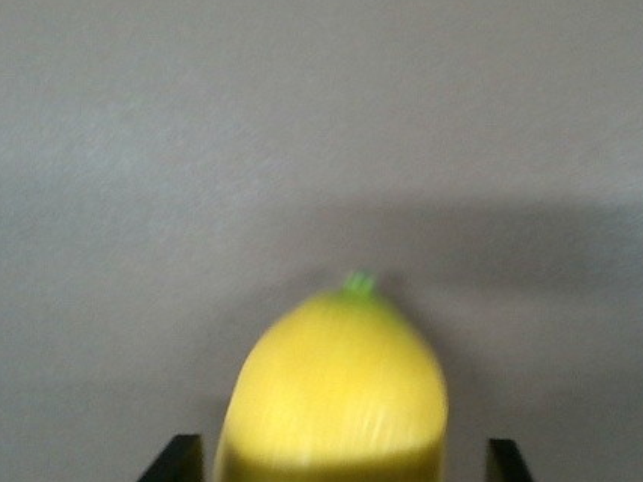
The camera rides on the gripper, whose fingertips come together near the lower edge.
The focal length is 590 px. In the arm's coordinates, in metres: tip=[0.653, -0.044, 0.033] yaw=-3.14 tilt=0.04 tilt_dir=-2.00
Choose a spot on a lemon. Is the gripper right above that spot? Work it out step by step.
Lemon: pixel (333, 449)
Where the gripper would land: (344, 475)
Gap right in the image ≈ -0.001 m
Gap up in the image ≈ 0.014 m
Image right, in the arm's axes = (cos(yaw), sin(yaw)) = (cos(-3.14), sin(-3.14)) = (-1.000, -0.002)
Image up, in the arm's axes = (-sin(yaw), cos(yaw)) = (0.002, -1.000)
Move = gap right · image right + gap up · image up = -0.001 · (-1.000, -0.002) + 0.014 · (0.002, -1.000) = (0.001, -0.014) m
Target = tip + move = (0.653, -0.044) + (0.001, -0.014) = (0.654, -0.058) m
Length of the move = √(0.001² + (-0.014)²) = 0.014 m
Lined up (within 0.02 m)? 0.014 < 0.02, so yes
